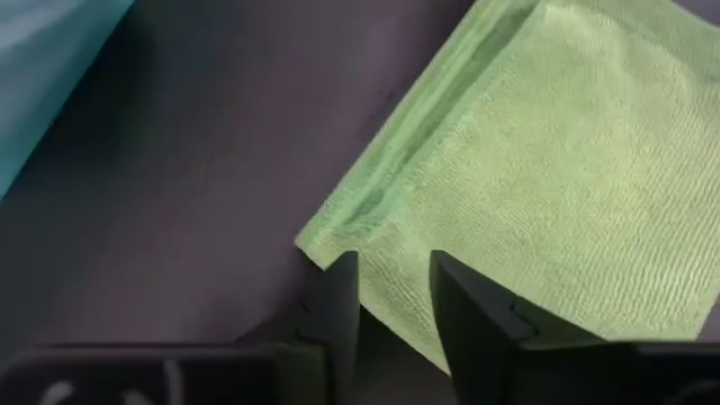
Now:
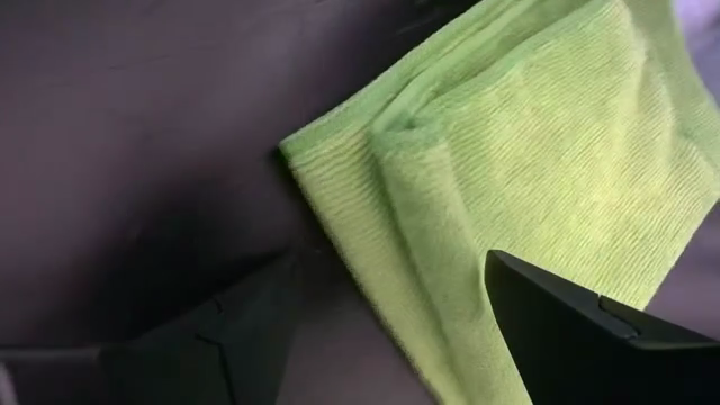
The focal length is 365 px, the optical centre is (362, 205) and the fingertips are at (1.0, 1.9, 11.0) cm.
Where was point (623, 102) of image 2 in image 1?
[609, 85]
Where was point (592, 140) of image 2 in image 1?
[584, 133]
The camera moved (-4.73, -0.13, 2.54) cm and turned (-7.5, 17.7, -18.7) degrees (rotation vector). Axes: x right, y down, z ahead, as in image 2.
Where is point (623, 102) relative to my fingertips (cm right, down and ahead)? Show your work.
In image 1: (609, 85)
Lens distortion: small
With the camera's turn undone = (609, 85) rotated by (7.5, -17.7, 18.7) degrees = (504, 113)
Disparity in x = 504 - 623 = -119 px
Pixels from centre = 504 - 362 = 142 px
Depth = (focal length × move right - pixels from centre × move ahead) / disparity = (365 × (-4.73) - 142 × 2.54) / (-119) = (-1726.45 - 360.68) / (-119) = -2087.13 / (-119) = 17.5 cm
Right of the camera ≈ 12.7 cm
Down from the camera ≈ -5.0 cm
Offset = (right, down, depth) - fingertips = (12.7, -5.0, 17.5) - (1.0, 1.9, 11.0) = (11.7, -6.9, 6.5) cm
Between the fingers? no
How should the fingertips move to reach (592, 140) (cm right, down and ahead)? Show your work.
In image 1: (584, 133)
Lens distortion: small
With the camera's turn undone = (584, 133) rotated by (7.5, -17.7, 18.7) degrees = (472, 146)
Disparity in x = 472 - 592 = -120 px
Pixels from centre = 472 - 362 = 110 px
Depth = (focal length × move right - pixels from centre × move ahead) / disparity = (365 × (-4.73) - 110 × 2.54) / (-120) = (-1726.45 - 279.4) / (-120) = -2005.85 / (-120) = 16.7 cm
Right of the camera ≈ 10.6 cm
Down from the camera ≈ -3.1 cm
Offset = (right, down, depth) - fingertips = (10.6, -3.1, 16.7) - (1.0, 1.9, 11.0) = (9.6, -5.0, 5.7) cm
Between the fingers? no
